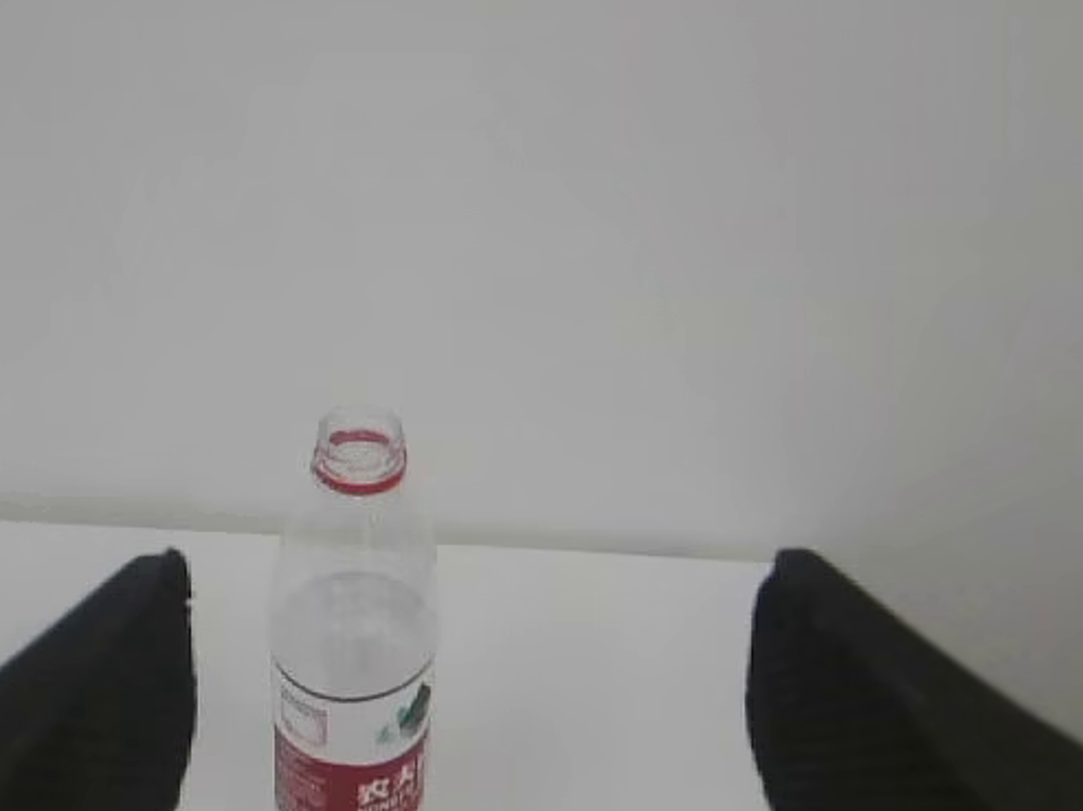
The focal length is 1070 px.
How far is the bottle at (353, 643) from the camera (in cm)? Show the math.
Actual span ~ 6.0 cm
Edge pixels: (271, 643), (436, 643)
Span in pixels = 436 - 271 = 165 px
Depth = focal length * actual span / span in pixels = 1070 * 6.0 / 165 = 38.9 cm
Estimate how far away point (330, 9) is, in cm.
48.8
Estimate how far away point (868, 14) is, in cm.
48.7
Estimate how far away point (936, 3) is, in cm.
48.4
